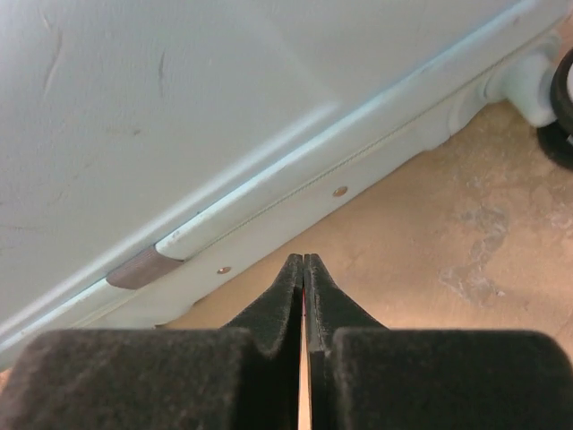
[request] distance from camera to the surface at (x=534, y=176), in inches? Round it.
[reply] Approximately 8 inches.
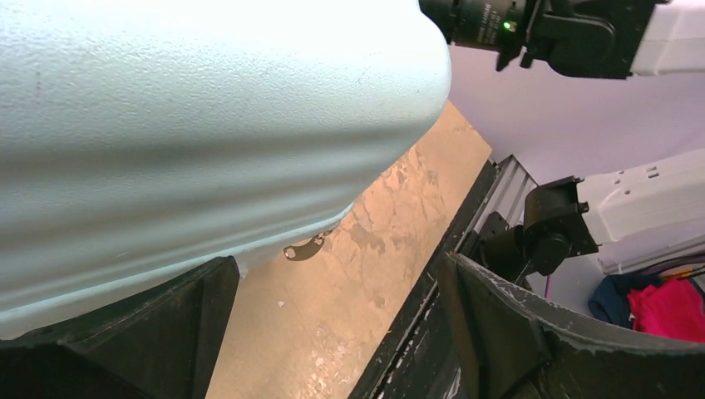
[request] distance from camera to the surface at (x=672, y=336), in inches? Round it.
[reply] Approximately 24 inches.
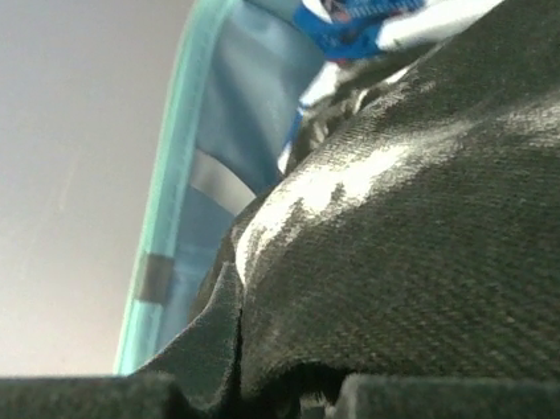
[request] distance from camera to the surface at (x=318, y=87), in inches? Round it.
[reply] Approximately 13 inches.
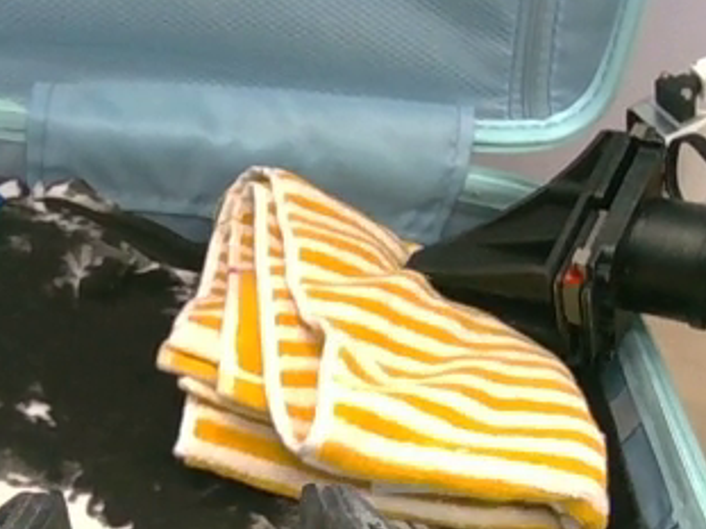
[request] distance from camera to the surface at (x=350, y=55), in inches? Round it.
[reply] Approximately 22 inches.
